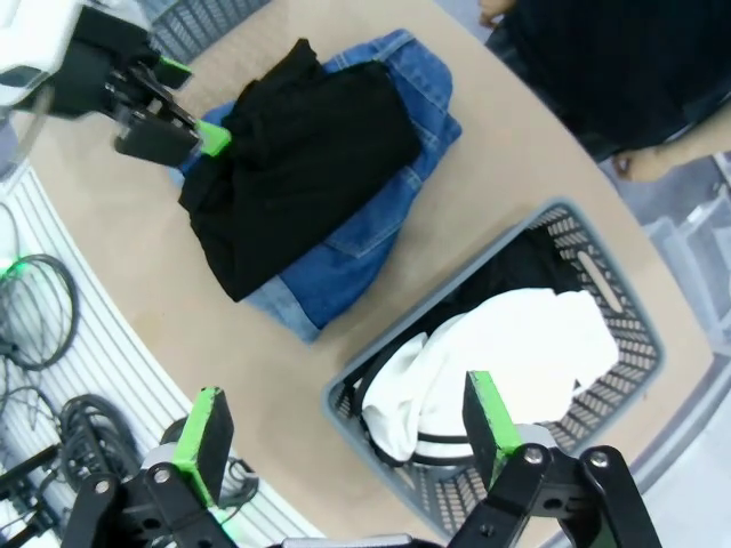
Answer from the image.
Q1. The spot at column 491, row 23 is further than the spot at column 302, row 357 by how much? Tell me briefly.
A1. Just about 14.3 centimetres.

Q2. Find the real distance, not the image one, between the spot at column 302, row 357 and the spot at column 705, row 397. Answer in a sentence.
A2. That's roughly 186.5 centimetres.

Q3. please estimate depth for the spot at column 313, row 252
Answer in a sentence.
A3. I'd estimate 44.5 centimetres.

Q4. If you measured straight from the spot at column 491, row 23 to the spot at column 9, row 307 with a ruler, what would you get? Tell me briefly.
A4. Just about 108.8 centimetres.

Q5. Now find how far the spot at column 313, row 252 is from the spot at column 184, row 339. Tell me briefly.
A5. Somewhere around 20.4 centimetres.

